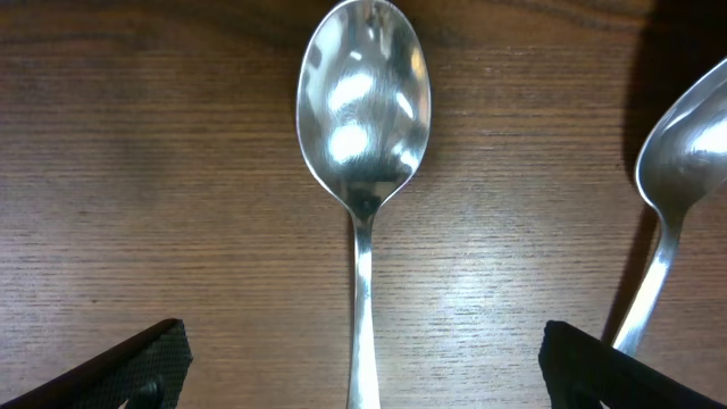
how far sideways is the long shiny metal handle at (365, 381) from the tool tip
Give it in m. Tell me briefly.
Best guess: 0.002m to the right.
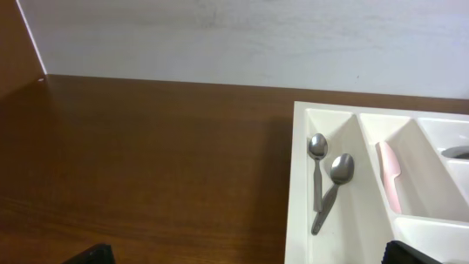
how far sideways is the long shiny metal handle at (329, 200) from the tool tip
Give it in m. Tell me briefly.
Best guess: 0.093m to the right.
